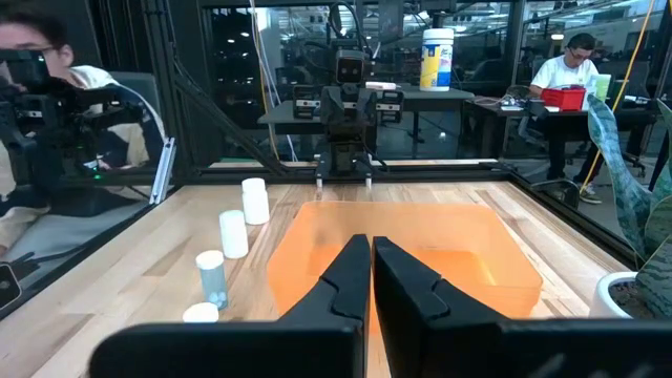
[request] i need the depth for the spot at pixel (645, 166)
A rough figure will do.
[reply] It's 285 centimeters away.
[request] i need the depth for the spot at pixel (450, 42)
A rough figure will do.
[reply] It's 116 centimeters away.
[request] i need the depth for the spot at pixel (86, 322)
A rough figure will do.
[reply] It's 35 centimeters away.
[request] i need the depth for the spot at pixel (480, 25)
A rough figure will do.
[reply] It's 315 centimeters away.
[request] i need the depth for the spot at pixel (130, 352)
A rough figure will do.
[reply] It's 4 centimeters away.
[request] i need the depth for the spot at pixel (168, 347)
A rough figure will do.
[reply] It's 4 centimeters away.
